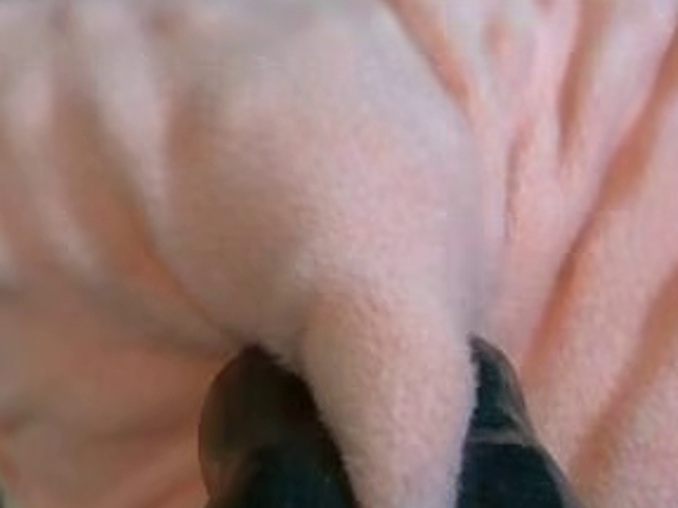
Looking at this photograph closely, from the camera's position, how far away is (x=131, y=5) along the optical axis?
133 millimetres

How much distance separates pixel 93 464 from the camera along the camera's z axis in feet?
0.40

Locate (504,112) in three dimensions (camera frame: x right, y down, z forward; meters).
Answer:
(0.021, -0.018, 0.123)

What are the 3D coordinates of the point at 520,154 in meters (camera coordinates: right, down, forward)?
(0.022, -0.012, 0.121)

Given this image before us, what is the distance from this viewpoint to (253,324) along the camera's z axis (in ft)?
0.30

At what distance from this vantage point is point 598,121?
128mm

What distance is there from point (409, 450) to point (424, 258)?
20 millimetres

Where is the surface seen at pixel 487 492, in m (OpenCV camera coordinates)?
(0.010, 0.017, 0.067)

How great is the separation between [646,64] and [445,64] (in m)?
0.03

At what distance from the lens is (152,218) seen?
0.10 metres

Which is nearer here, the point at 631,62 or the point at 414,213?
the point at 414,213

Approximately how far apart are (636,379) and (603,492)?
15 mm

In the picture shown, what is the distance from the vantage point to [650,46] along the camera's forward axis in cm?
14.0

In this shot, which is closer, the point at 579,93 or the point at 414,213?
the point at 414,213

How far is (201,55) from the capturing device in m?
0.12

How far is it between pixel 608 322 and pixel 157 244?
0.05 meters

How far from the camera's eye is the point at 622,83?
13.3 centimetres

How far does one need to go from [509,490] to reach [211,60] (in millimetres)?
67

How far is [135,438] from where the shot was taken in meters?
0.12

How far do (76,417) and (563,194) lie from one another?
0.07m
